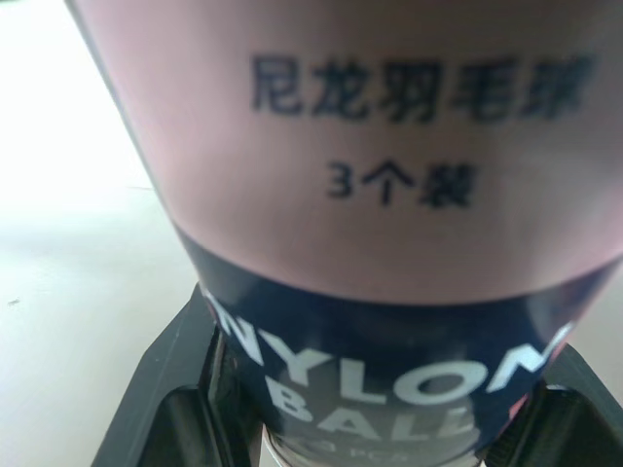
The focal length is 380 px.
How far into the scene is the spot at pixel x=303, y=258, counting from the camera? -> approx. 4cm
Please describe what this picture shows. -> A close-up of a pink and dark blue container labelled "NYLON BALL", with dark gripper fingers on either side of it and a pale surface behind.
How far into the scene is the tube at pixel x=390, y=195, counting from the camera? -> approx. 4cm
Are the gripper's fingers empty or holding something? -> Holding something
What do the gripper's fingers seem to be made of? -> They look like they are made of dark plastic or rubber.
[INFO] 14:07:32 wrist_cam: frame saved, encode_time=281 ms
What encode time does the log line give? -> The log line gives an encode time of 281 ms.
What depth does the camera see the spot at pixel x=422, y=125 at? -> approx. 3cm
